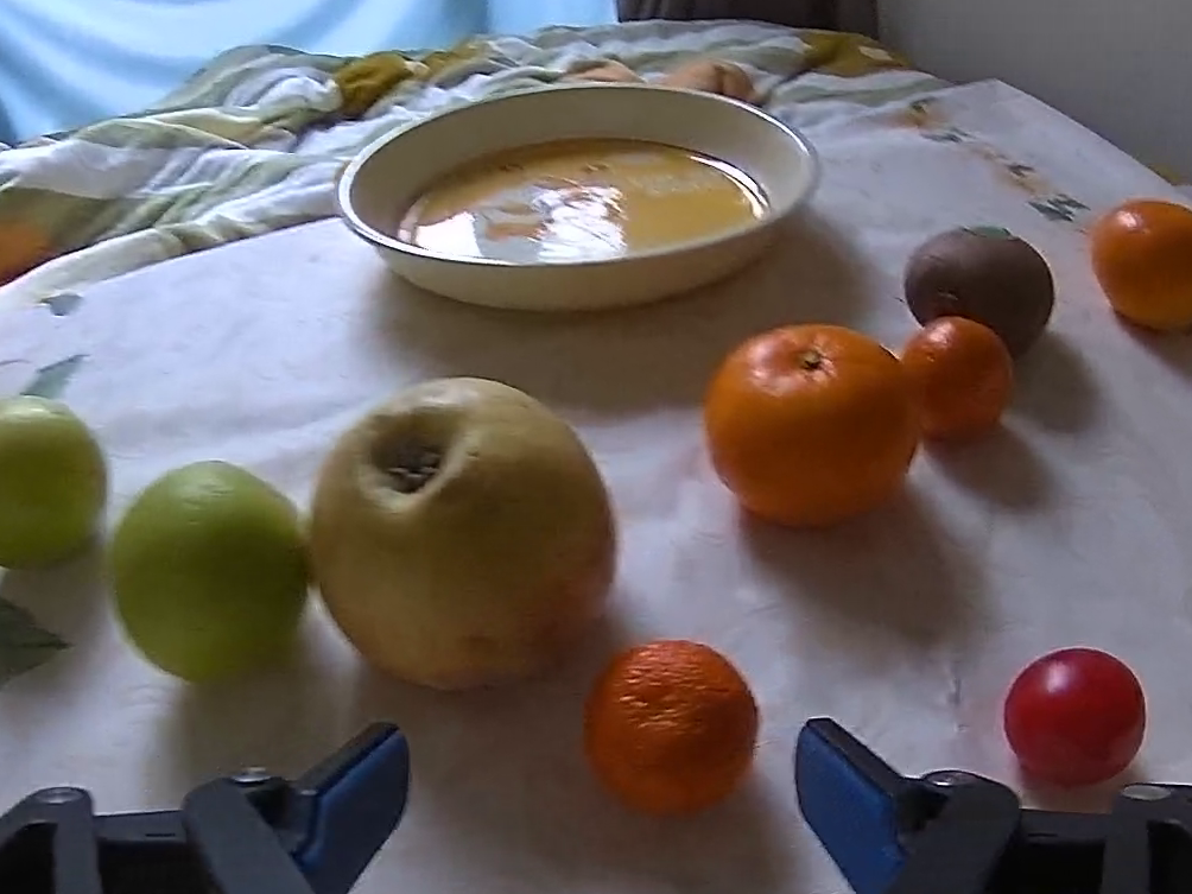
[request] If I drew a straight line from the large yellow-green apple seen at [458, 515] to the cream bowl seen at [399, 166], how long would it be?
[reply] 264 millimetres.
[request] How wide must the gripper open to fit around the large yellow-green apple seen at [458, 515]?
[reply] 65 millimetres.
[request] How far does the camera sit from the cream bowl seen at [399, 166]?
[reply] 369 millimetres.
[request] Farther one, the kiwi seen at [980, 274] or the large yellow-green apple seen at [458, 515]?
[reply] The kiwi.
